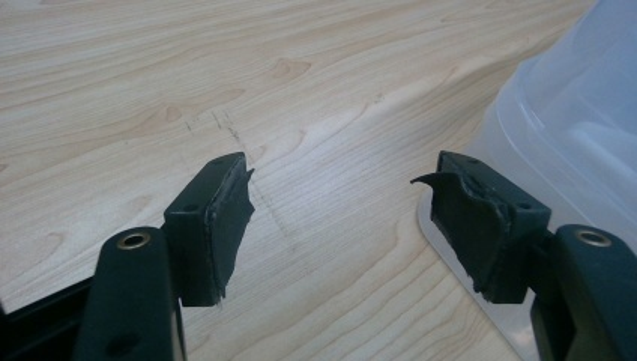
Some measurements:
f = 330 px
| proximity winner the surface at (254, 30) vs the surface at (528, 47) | the surface at (254, 30) |
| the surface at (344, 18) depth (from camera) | 33 cm |
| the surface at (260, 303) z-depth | 19 cm |
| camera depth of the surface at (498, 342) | 19 cm |
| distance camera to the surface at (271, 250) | 20 cm |
